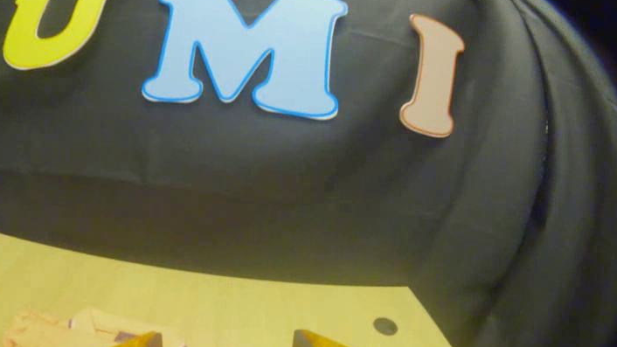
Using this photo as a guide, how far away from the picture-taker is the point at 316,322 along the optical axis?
0.425 metres

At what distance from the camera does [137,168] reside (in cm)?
43.2

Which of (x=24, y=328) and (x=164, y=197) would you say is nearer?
(x=24, y=328)

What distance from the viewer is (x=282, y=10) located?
0.441m

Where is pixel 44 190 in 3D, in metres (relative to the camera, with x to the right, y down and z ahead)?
(-0.522, 0.014, 0.375)

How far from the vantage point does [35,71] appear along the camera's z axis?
0.327 m

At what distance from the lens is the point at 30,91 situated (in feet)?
1.086

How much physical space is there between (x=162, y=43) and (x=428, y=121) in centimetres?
53.5

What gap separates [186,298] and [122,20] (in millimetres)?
608

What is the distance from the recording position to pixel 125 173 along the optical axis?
1.400ft

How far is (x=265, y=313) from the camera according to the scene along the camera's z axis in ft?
1.369

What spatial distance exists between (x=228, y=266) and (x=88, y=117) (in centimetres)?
43.4

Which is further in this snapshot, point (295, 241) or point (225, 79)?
point (295, 241)

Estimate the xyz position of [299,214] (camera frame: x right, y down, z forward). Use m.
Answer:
(-0.016, 0.087, 0.524)

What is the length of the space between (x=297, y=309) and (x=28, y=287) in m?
0.497

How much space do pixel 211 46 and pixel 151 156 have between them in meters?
0.253

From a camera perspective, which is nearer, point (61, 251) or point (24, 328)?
point (24, 328)

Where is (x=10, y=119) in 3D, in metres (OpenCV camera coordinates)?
(-0.590, -0.178, 0.320)

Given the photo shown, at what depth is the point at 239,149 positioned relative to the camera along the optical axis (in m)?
0.475

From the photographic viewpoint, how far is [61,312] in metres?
0.243

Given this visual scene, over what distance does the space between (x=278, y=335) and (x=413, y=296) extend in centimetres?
36.8
